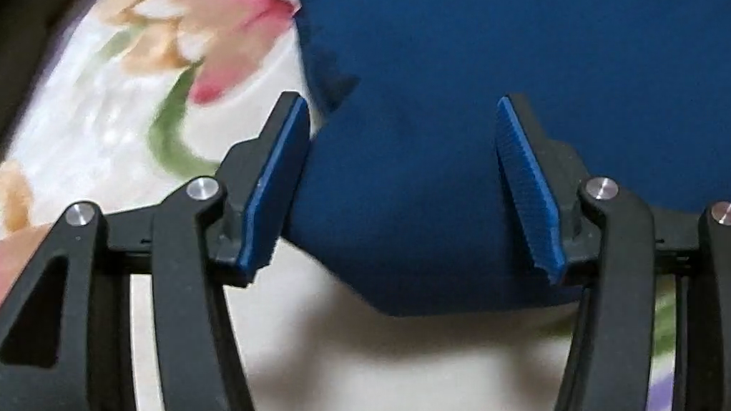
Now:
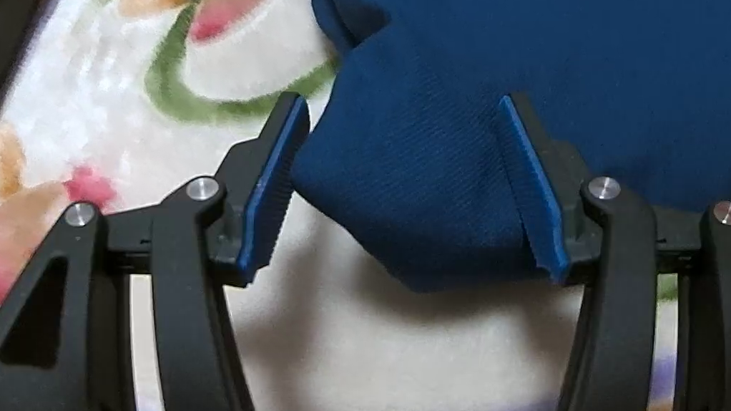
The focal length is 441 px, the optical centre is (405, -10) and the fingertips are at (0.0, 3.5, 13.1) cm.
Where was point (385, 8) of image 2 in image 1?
[373, 79]
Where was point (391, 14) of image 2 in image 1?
[378, 84]
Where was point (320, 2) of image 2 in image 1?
[312, 74]
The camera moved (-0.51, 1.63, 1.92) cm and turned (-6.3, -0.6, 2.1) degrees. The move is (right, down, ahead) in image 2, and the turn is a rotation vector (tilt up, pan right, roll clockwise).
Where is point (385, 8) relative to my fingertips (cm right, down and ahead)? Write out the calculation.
In image 1: (373, 79)
Lens distortion: too large to triangulate
Depth: about 17.4 cm
Right of the camera = (x - centre x) * depth / focal length = (385 - 405) * 17.4 / 441 = -0.8 cm
Down from the camera = (y - centre y) * depth / focal length = (8 - (-10)) * 17.4 / 441 = 0.7 cm
From the fingertips = (right, down, depth) - fingertips = (-0.8, 0.7, 17.4) - (0.0, 3.5, 13.1) = (-0.8, -2.8, 4.3) cm
If I closed now, would that point be between the fingertips? no
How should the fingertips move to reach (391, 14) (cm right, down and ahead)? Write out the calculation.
In image 1: (378, 84)
Lens distortion: too large to triangulate
Depth: about 17.1 cm
Right of the camera = (x - centre x) * depth / focal length = (391 - 405) * 17.1 / 441 = -0.5 cm
Down from the camera = (y - centre y) * depth / focal length = (14 - (-10)) * 17.1 / 441 = 0.9 cm
From the fingertips = (right, down, depth) - fingertips = (-0.5, 0.9, 17.1) - (0.0, 3.5, 13.1) = (-0.5, -2.6, 4.0) cm
If I closed now, would that point be between the fingertips? no
